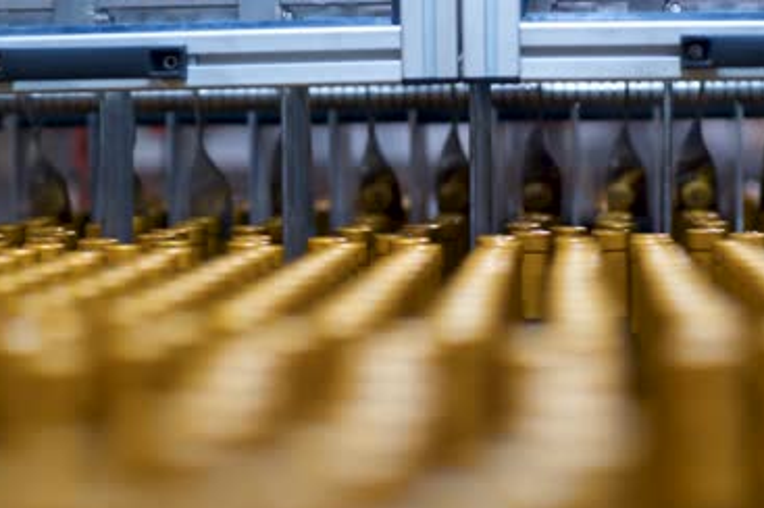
1. What's the physical length of the gold foil capsule at column 533, row 271? Round it. Write numbers in words.
eight centimetres
2. How far are the gold foil capsule at column 533, row 271 and the black rubber grip at column 84, row 63 from each other? Round it. Write numbers in words.
fifty-three centimetres
3. the black rubber grip at column 84, row 63 vs the gold foil capsule at column 533, row 271, which is further away
the black rubber grip
